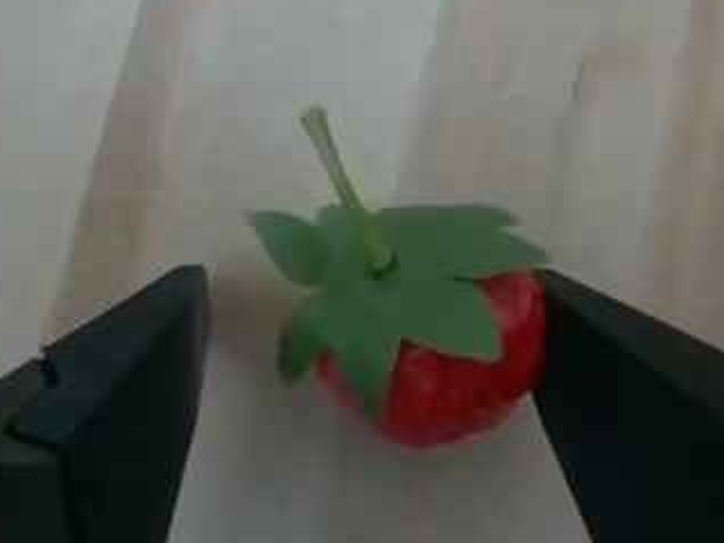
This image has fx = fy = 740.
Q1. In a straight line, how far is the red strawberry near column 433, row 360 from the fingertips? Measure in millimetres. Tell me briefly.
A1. It measures 19mm.

